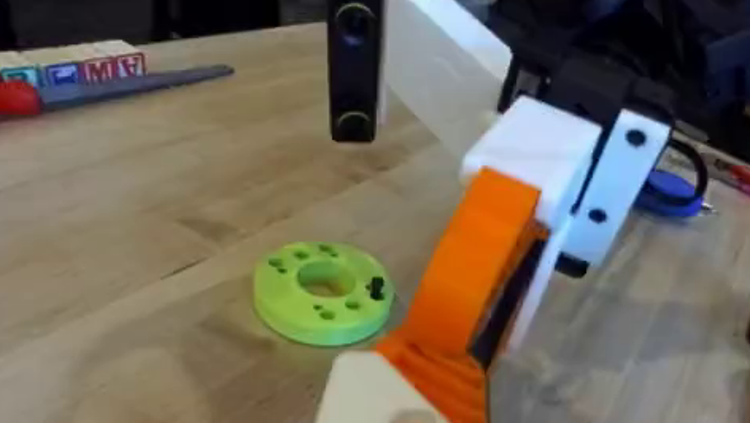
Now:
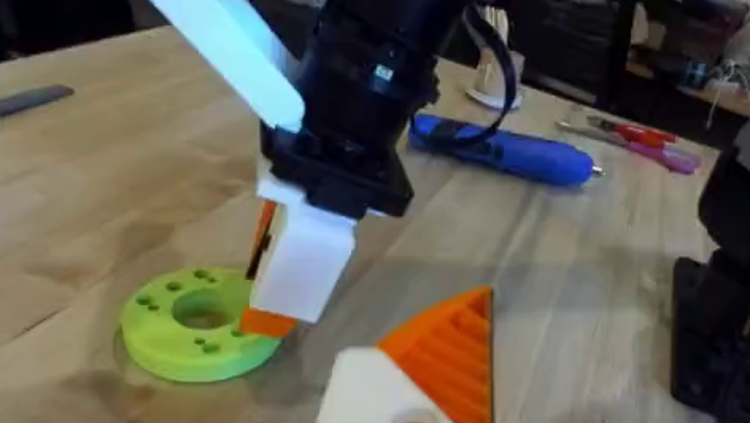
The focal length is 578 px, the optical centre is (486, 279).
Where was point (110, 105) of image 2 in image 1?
[262, 87]
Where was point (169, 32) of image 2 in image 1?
[319, 28]
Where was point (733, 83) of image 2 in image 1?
out of view
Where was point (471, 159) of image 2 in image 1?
hidden
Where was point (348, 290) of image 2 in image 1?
hidden
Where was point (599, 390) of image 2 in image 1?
out of view
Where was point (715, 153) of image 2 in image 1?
out of view
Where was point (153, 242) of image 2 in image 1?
[285, 213]
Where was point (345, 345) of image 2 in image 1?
hidden
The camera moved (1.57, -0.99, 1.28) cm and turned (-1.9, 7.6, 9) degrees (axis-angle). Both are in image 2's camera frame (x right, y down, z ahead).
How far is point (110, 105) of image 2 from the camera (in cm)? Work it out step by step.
Same point in image 1: (262, 87)
Lens distortion: small
With the camera's turn undone = (262, 87) rotated by (1.9, -7.6, -9) degrees = (134, 99)
Shift in x = 134 − 110 = 24 px
Pixels from centre = 134 − 486 = -352 px
Depth = (focal length × move right − pixels from centre × move ahead) / shift = (578 × 1.57 − (-352) × 1.28) / 24 = (907.46 − (-450.56)) / 24 = 1358.02 / 24 = 56.6 cm
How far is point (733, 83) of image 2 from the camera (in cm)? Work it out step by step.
Same point in image 1: out of view, so can't triangulate
Estimated depth ≈ 198.6 cm
